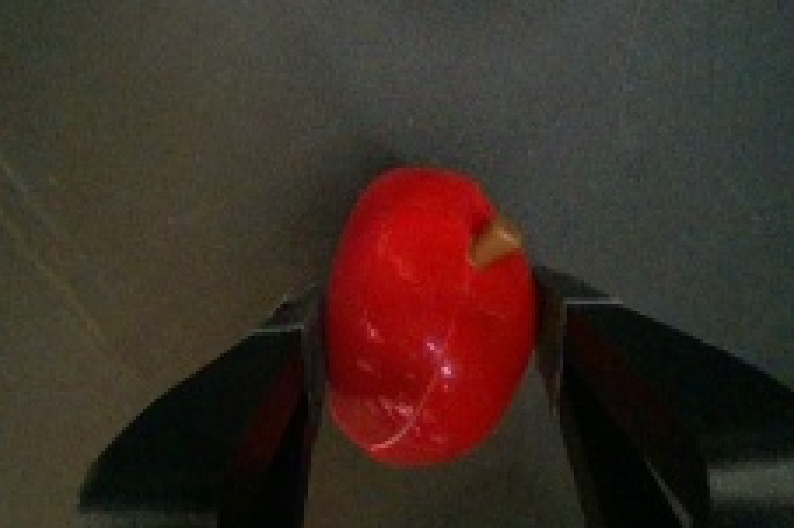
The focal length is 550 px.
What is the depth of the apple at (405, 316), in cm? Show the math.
True span ~ 4.9 cm
Edge pixels: (327, 316), (536, 316)
Apparent span = 536 - 327 = 209 px
Distance from the camera = focal length * true span / apparent span = 550 * 4.9 / 209 = 12.9 cm
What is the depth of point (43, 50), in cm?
16.5
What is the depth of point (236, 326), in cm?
18.4
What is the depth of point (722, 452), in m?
0.072
